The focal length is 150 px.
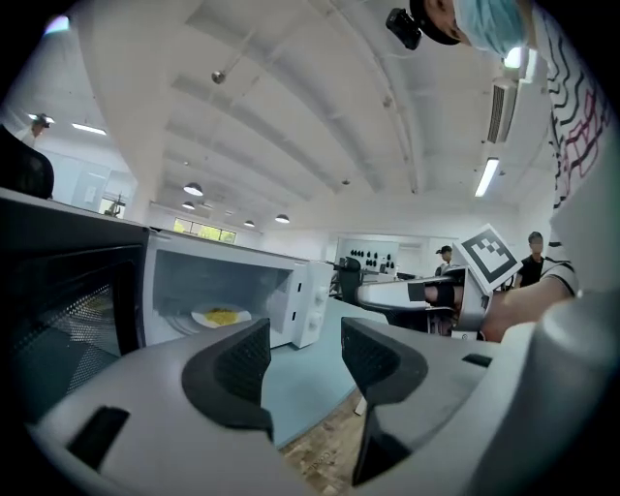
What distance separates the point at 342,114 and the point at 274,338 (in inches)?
129.92

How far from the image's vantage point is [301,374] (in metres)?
0.265

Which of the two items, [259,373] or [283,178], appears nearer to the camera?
[259,373]

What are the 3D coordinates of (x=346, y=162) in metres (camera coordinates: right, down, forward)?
(0.965, -2.218, 3.406)

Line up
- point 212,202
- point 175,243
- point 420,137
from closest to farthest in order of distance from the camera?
point 175,243 → point 420,137 → point 212,202

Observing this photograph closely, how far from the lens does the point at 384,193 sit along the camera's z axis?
14.029 feet

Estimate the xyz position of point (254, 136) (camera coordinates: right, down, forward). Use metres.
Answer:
(-1.282, -2.645, 2.846)

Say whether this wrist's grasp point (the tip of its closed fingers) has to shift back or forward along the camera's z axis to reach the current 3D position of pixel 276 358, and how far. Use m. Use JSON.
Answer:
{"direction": "forward", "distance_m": 0.191}

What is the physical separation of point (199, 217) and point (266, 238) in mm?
2998

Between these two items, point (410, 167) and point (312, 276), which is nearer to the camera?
point (312, 276)

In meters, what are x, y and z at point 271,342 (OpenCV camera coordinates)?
(-0.093, 0.236, 0.325)

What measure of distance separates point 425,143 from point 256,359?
143.37 inches

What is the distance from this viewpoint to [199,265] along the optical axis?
1.388ft

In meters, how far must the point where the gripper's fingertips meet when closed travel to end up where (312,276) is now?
0.264

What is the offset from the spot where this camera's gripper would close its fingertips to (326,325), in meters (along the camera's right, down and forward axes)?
(0.066, 0.267, 0.449)

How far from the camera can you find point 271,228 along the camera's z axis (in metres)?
6.219

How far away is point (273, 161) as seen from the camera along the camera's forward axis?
146.73 inches

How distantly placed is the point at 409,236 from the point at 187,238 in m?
4.870

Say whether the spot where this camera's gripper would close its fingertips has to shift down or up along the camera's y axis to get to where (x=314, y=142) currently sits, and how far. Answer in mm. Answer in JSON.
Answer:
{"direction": "up", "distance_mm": 2522}

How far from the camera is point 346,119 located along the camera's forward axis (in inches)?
87.22

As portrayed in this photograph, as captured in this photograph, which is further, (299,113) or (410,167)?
(410,167)

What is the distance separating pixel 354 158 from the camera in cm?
308.2

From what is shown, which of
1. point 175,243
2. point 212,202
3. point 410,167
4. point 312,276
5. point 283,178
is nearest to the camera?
point 175,243

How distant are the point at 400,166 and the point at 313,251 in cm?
396.5

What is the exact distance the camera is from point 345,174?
3931mm

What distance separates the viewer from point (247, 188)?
480.5 centimetres

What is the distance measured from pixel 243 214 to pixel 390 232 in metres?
5.681
